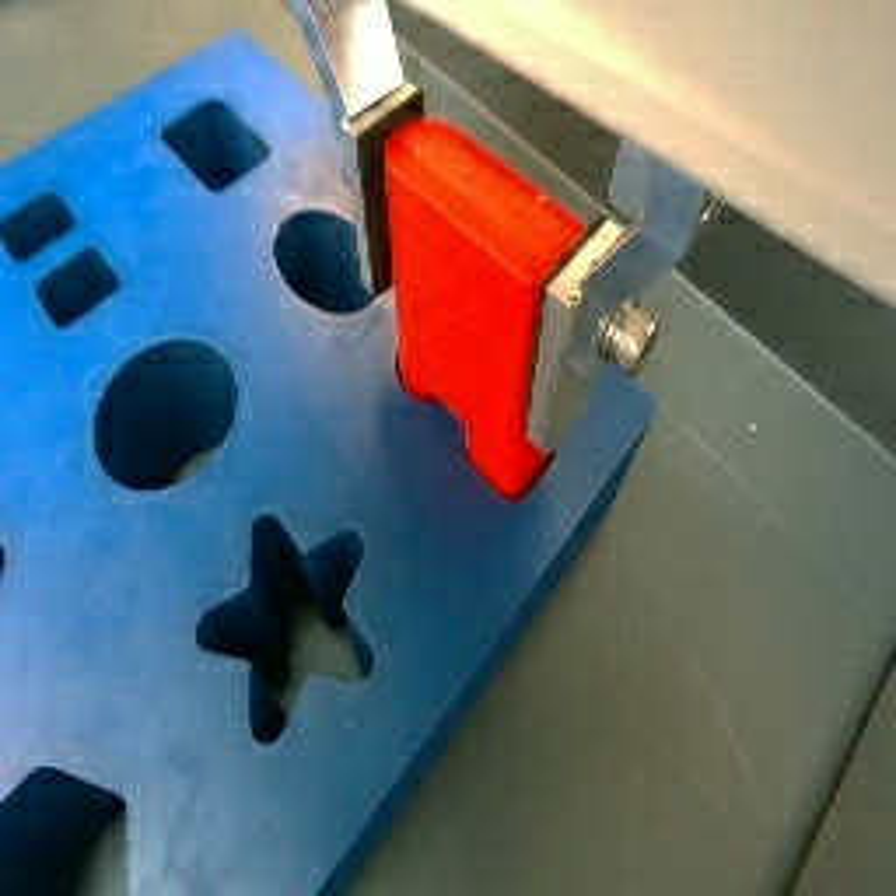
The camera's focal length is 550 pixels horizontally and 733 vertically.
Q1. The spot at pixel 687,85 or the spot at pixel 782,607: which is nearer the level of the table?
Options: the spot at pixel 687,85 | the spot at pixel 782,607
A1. the spot at pixel 782,607

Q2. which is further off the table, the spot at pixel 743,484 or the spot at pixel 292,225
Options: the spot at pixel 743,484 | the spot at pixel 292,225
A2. the spot at pixel 292,225

